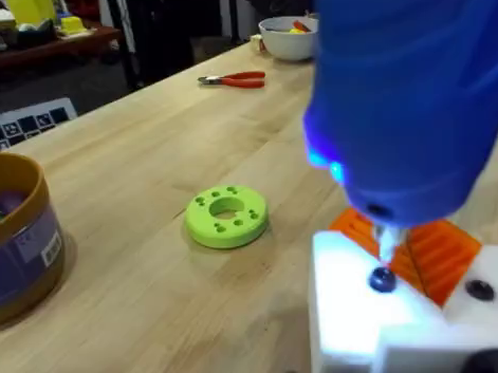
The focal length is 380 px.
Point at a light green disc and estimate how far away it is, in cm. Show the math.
Pixel: (226, 216)
Endpoints: (184, 217), (268, 217)
Apparent span = 268 - 184 = 84 px
Physical span ~ 8.9 cm
Distance = focal length * physical span / apparent span = 380 * 8.9 / 84 = 40.3 cm
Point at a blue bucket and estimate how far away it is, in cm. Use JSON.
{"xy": [2, 257], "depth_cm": 29.1}
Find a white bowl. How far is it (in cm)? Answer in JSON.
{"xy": [286, 37], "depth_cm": 80.9}
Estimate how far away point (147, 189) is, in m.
0.480
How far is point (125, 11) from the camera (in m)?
2.615
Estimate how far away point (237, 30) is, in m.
3.131
